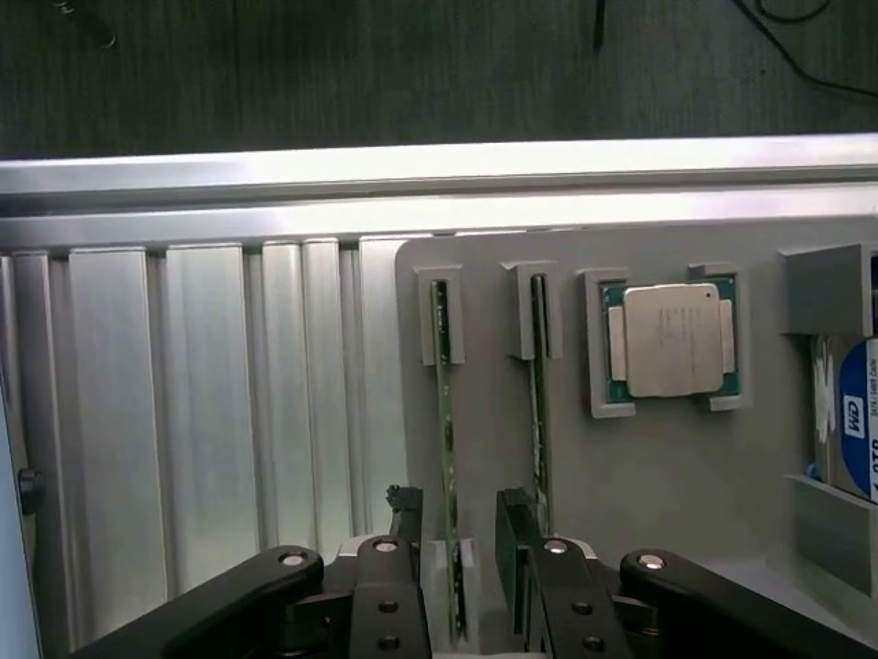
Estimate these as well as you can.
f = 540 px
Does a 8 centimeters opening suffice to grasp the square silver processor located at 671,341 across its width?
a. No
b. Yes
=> b
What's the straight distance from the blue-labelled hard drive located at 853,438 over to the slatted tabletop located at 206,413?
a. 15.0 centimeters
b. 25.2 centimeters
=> b
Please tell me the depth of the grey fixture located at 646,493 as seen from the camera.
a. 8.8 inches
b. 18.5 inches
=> a
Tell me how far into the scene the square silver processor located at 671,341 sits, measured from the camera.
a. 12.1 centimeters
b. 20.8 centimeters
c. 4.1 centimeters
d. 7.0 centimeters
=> b
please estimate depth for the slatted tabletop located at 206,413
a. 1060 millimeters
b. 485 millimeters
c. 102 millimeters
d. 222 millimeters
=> d
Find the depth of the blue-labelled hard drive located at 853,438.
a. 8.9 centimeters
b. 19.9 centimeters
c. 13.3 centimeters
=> b
